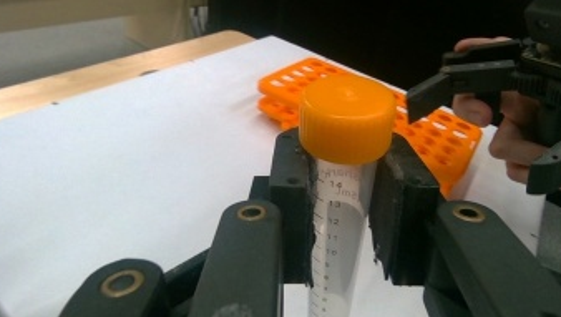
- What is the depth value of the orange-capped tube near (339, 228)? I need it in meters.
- The depth is 0.097 m.
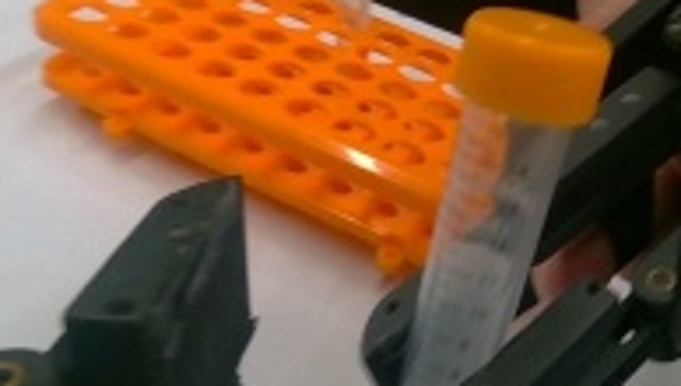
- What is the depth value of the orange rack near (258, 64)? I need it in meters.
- The depth is 0.336 m.
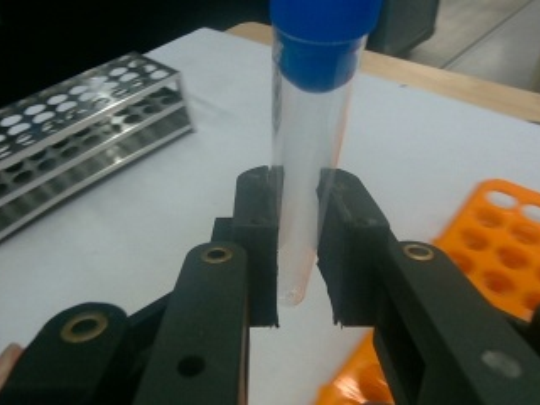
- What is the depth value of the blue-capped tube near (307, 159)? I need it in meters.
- The depth is 0.070 m.
